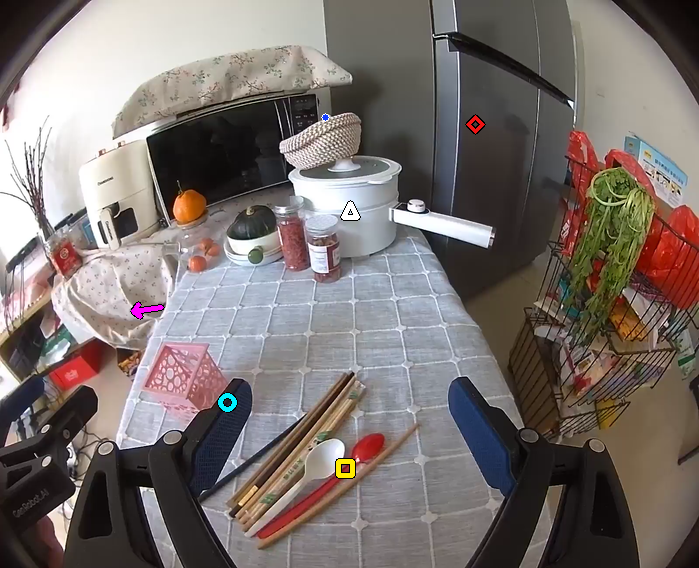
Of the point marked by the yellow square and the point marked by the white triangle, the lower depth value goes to the point marked by the yellow square.
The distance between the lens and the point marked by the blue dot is 45.3 cm.
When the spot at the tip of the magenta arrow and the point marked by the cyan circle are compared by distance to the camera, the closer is the point marked by the cyan circle.
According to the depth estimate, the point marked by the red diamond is 45.8 cm from the camera.
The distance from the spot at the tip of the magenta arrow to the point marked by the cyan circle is 78.1 cm.
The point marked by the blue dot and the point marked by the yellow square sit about 60.2 cm from each other.
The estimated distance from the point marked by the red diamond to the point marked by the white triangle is 36.8 cm.
